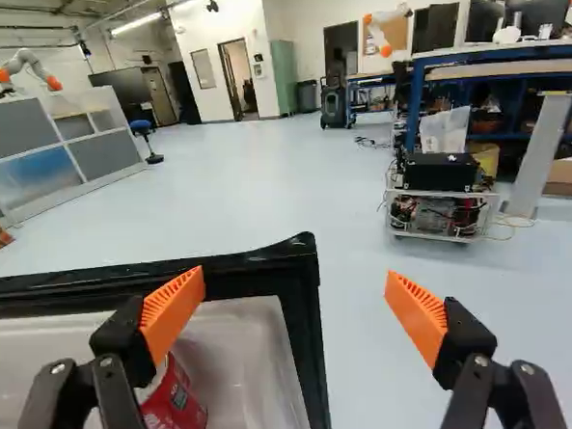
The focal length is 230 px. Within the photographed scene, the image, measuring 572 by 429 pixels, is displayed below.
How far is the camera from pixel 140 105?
7802 millimetres

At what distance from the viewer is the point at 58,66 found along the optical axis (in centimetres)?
657.5

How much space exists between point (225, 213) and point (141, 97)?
7.921m

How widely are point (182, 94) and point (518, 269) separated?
995.3 cm

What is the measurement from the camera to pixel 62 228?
2.338 metres

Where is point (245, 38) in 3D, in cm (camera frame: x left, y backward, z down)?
(107.5, -631.3, -470.9)

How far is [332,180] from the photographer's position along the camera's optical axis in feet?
7.956

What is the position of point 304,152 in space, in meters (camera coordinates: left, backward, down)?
(-0.278, -3.468, -0.915)

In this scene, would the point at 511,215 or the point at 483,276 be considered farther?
the point at 511,215

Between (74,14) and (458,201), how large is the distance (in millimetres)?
10448

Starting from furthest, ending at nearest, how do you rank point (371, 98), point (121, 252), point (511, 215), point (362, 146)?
point (371, 98) → point (362, 146) → point (121, 252) → point (511, 215)

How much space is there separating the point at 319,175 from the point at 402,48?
555.6 cm

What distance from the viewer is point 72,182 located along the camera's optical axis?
3.048 meters

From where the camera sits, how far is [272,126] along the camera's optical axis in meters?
5.960

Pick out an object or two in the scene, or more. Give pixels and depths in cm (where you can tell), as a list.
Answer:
- red can (178,409)
- wheeled cart (439,206): 123.7 cm

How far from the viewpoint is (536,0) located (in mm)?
1720

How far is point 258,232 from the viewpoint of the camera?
1755 mm

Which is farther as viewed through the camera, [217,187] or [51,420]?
[217,187]
